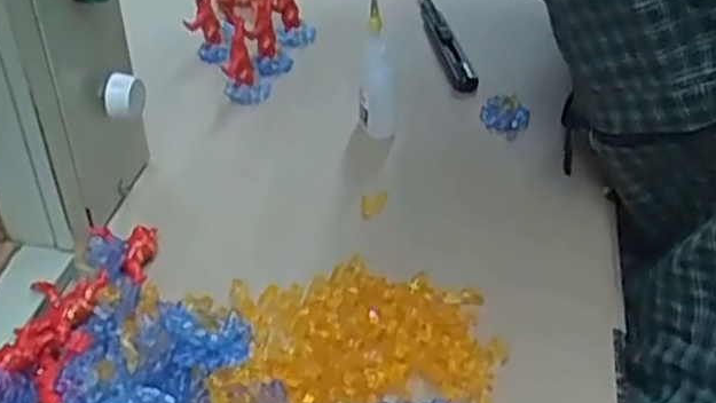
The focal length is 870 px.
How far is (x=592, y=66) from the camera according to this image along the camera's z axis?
446mm

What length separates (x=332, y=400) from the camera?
0.39 meters

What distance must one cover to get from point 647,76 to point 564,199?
0.492ft

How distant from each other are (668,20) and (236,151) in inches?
12.69

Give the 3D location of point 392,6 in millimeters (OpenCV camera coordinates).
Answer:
(29, -163, 728)

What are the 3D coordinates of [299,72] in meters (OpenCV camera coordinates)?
(-0.038, -0.085, 0.575)

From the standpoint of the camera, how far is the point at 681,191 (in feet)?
1.55

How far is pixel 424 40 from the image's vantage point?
27.00 inches

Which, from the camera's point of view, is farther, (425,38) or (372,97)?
(425,38)

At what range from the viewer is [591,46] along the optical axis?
17.22 inches

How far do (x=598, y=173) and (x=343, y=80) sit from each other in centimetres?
17.1

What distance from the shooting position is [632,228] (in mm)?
526

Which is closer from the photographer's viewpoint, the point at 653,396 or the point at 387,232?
the point at 653,396

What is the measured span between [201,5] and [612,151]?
1.095 ft

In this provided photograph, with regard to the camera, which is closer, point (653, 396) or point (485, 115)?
point (653, 396)

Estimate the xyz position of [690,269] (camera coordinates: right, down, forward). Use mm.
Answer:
(173, 35, 450)

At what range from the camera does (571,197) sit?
0.55 meters

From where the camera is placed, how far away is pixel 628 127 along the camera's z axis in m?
0.45

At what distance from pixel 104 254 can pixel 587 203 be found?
11.51 inches

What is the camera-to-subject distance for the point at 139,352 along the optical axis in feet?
1.32

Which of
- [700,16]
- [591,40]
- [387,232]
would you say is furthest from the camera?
[387,232]

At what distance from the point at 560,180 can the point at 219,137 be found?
0.24m

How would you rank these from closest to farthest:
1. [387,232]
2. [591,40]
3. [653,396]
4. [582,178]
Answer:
[591,40], [653,396], [582,178], [387,232]
